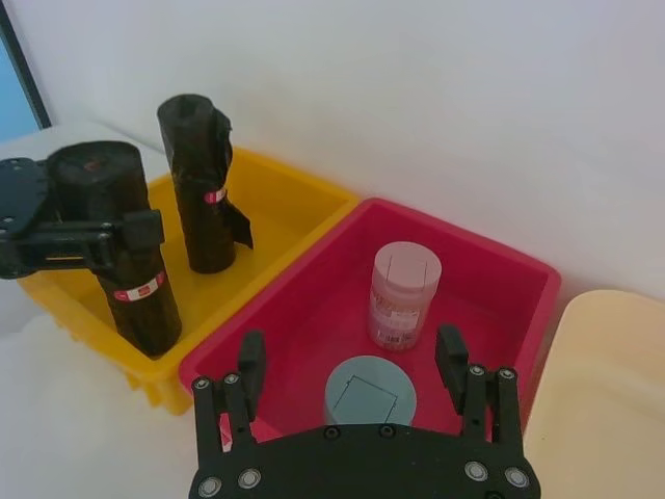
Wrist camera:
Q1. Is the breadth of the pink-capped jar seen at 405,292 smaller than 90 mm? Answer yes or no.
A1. yes

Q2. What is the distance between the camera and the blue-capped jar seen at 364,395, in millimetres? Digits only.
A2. 219

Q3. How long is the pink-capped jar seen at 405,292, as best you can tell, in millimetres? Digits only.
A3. 89

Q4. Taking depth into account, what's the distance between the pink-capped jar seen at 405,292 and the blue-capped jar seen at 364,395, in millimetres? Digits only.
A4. 91

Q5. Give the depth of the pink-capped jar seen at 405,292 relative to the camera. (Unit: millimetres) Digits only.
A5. 288

